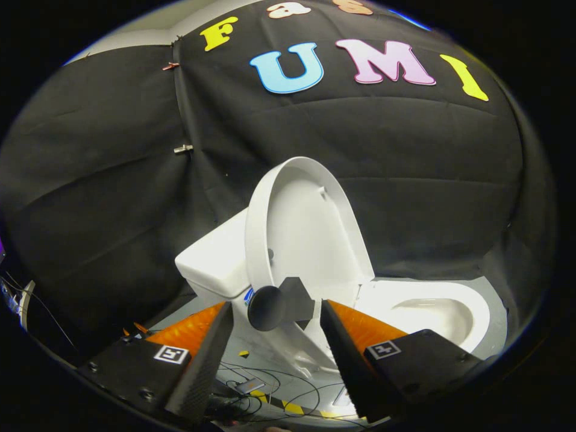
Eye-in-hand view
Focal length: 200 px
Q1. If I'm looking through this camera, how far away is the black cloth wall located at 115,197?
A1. Approx. 67.2 centimetres.

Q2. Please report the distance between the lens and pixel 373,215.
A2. Approx. 81.1 centimetres.

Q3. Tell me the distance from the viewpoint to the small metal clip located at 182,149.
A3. Approx. 92.7 centimetres.

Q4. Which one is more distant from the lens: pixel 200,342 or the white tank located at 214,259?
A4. The white tank located at 214,259.

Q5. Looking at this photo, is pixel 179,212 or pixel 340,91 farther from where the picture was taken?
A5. Pixel 179,212.

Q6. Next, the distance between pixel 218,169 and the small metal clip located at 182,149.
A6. Approx. 25.6 centimetres.

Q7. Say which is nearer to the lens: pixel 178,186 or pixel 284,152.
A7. Pixel 284,152.

